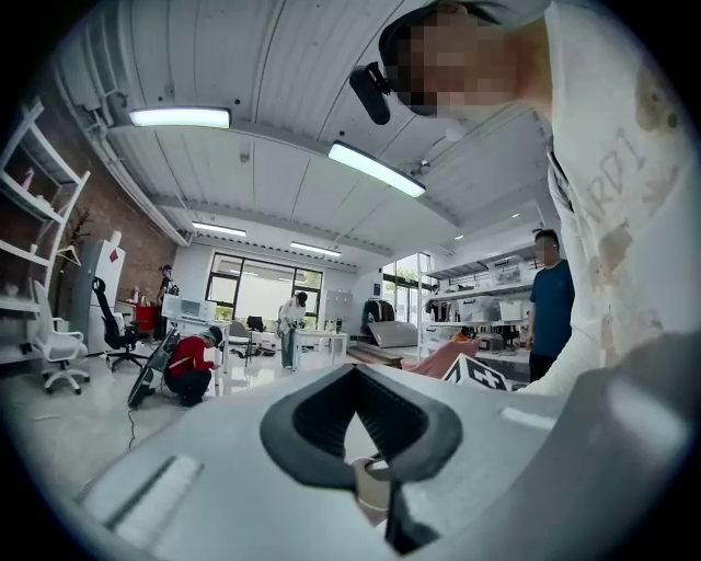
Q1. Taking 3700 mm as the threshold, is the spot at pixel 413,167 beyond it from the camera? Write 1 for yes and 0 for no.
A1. 0

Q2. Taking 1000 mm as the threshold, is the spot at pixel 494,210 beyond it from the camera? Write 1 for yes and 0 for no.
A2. 1

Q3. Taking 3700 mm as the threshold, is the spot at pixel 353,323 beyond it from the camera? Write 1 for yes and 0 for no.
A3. 1

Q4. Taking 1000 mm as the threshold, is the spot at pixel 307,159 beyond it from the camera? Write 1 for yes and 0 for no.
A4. 1

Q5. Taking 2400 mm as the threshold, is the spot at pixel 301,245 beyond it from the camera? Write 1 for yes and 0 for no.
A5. 1

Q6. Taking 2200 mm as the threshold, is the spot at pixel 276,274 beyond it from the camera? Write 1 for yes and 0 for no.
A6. 1

